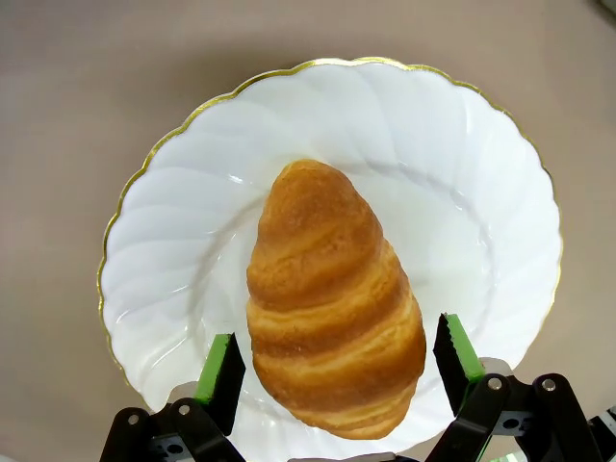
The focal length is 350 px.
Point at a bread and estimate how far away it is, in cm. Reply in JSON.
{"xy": [332, 289], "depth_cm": 10.9}
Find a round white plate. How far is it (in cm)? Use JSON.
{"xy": [462, 173], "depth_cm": 12.7}
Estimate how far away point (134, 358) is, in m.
0.141
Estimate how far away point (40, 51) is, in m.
0.095
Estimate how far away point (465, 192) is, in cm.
13.1
